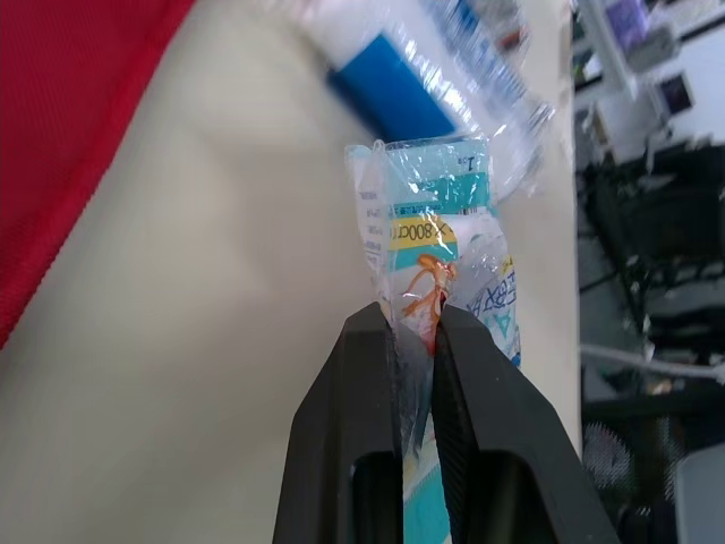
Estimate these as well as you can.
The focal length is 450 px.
Along the camera's viewing axis, the spot at pixel (x=264, y=195) is 4.4 in out.
The depth of the spot at pixel (x=240, y=228) is 4.1 in.
The 3D distance between the spot at pixel (x=65, y=234) and the spot at pixel (x=415, y=206) comes to 2.6 in.
Relative to the camera, the spot at pixel (x=65, y=234) sits at a depth of 2.9 in.
Of the two, the spot at pixel (x=223, y=264) and the spot at pixel (x=70, y=141), the farther is the spot at pixel (x=223, y=264).
The depth of the spot at pixel (x=415, y=206) is 3.7 in.
A string stretched from the spot at pixel (x=240, y=228) to the spot at pixel (x=223, y=264) would measure 0.4 in.
